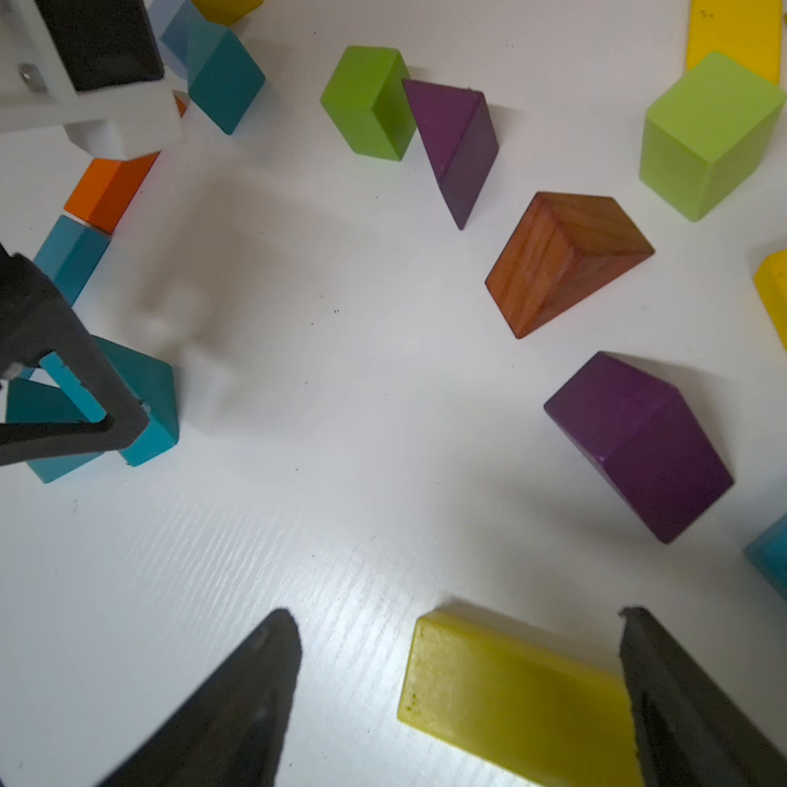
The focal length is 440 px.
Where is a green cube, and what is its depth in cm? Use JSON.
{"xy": [710, 121], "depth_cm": 14.2}
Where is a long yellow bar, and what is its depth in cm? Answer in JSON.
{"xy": [736, 28], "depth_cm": 16.5}
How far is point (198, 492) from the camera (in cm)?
19.9
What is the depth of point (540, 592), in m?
0.15
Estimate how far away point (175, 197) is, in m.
0.26
